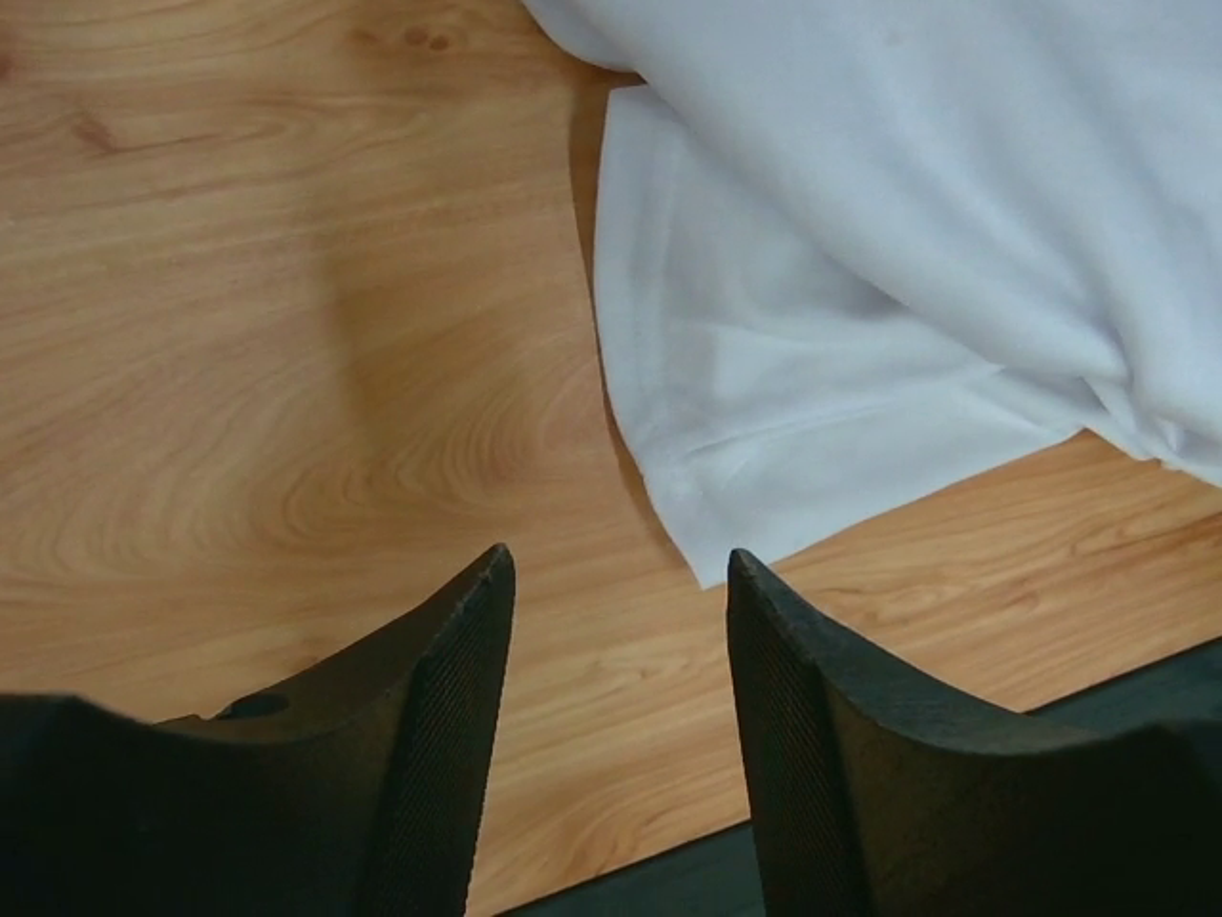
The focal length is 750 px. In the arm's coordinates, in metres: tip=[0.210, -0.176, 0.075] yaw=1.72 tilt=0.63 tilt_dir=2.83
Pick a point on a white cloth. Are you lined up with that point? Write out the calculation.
White cloth: pixel (909, 237)
Spot straight below the gripper: (546, 466)
Error right in the image ~ 0.079 m
Error up in the image ~ 0.063 m
Image right, in the arm's axes = (cos(yaw), sin(yaw)) = (cos(1.72), sin(1.72)) = (-0.149, 0.989)
Image up, in the arm's axes = (-sin(yaw), cos(yaw)) = (-0.989, -0.149)
Move = error right * image right + error up * image up = 0.079 * (-0.149, 0.989) + 0.063 * (-0.989, -0.149) = (-0.074, 0.069) m
Goal = tip + move = (0.210, -0.176) + (-0.074, 0.069) = (0.136, -0.107) m
Length of the move = sqrt((-0.074)**2 + 0.069**2) = 0.101 m
Lined up (within 0.02 m)? 0.101 >= 0.02, so no
